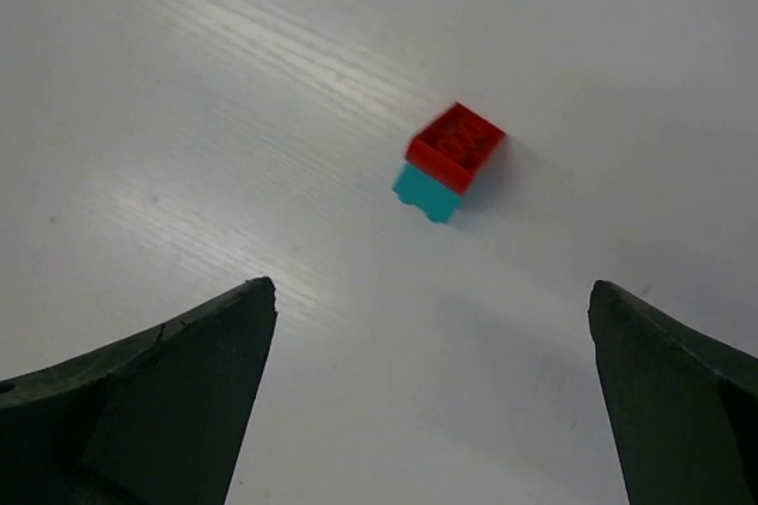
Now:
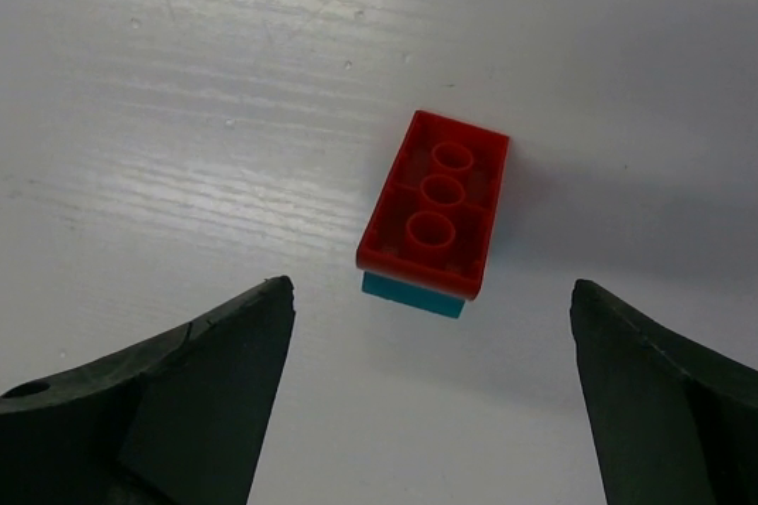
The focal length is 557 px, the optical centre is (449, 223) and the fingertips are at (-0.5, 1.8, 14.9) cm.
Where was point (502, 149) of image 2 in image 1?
[495, 142]
